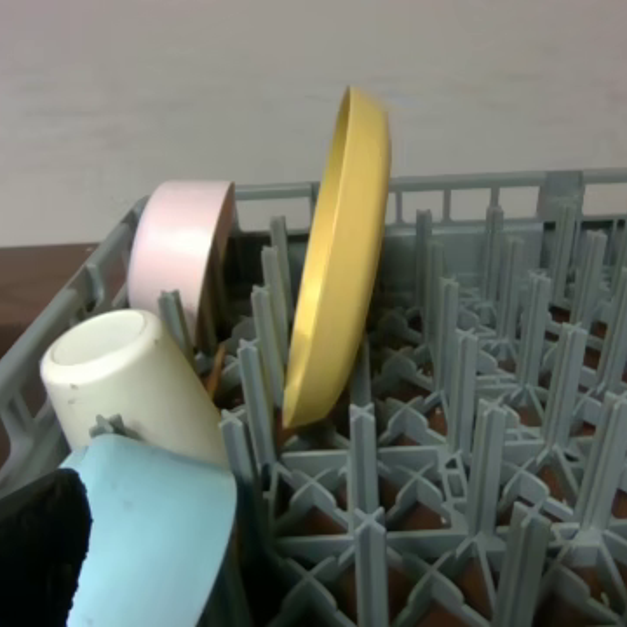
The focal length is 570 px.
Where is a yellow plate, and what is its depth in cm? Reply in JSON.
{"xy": [347, 229], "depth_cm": 22.2}
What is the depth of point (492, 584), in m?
0.245
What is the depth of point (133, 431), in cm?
25.0
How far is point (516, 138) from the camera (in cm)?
57.9
